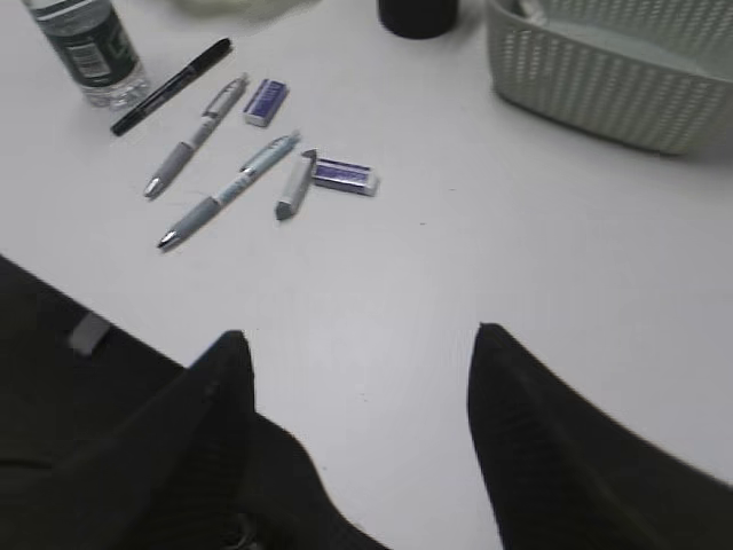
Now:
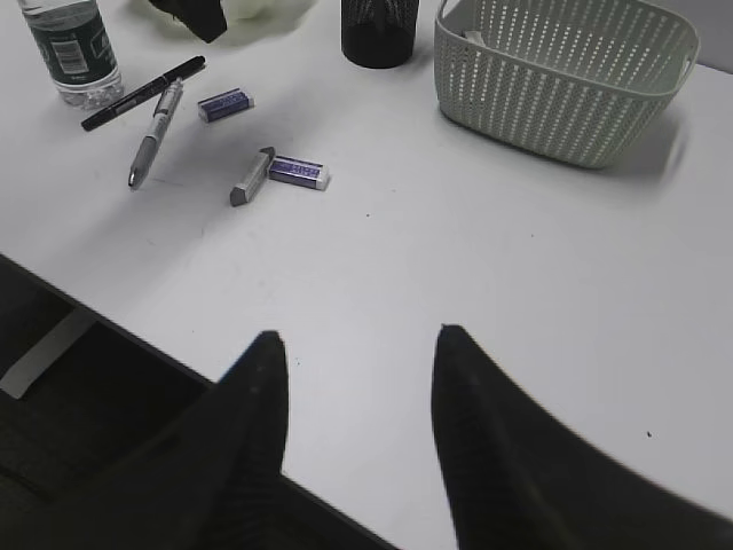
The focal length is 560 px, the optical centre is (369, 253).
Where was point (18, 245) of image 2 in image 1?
[63, 276]
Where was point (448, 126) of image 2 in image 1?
[505, 107]
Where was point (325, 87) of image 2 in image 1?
[365, 67]
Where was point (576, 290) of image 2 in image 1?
[654, 305]
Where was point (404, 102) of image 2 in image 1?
[453, 80]
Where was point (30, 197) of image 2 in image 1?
[68, 219]
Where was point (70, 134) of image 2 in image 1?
[100, 140]
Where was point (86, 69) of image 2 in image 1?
[107, 71]
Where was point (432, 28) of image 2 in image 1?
out of view
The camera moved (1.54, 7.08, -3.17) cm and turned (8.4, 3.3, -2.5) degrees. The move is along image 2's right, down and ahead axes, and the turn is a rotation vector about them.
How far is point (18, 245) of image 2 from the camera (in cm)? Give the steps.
Same point in image 1: (63, 276)
Lens distortion: small
Without the rotation = (63, 276) rotated by (-8.4, -3.3, 2.5) degrees = (12, 347)
Shift in y = 347 − 245 = 102 px
Pixels from centre = 347 − 253 = 94 px
Depth = (focal length × move down − pixels from centre × move ahead) / shift = (560 × 7.08 − 94 × (-3.17)) / 102 = (3964.8 − (-297.98)) / 102 = 4262.78 / 102 = 41.8 cm
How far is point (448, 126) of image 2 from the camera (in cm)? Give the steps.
Same point in image 1: (505, 107)
Lens distortion: small
Without the rotation = (505, 107) rotated by (-8.4, -3.3, 2.5) degrees = (472, 198)
Shift in y = 198 − 126 = 72 px
Pixels from centre = 198 − 253 = -55 px
Depth = (focal length × move down − pixels from centre × move ahead) / shift = (560 × 7.08 − (-55) × (-3.17)) / 72 = (3964.8 − 174.35) / 72 = 3790.45 / 72 = 52.6 cm
